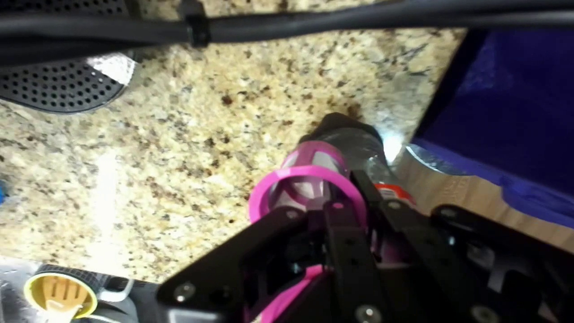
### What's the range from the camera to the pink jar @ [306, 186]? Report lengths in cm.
15.5

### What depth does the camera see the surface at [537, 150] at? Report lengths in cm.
25.8

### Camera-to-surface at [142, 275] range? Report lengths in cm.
36.4

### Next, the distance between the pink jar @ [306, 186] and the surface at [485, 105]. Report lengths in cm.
31.3

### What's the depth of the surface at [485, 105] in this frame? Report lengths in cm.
37.1

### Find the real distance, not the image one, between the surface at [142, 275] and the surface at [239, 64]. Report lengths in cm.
25.8

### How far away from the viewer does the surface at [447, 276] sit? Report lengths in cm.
8.3

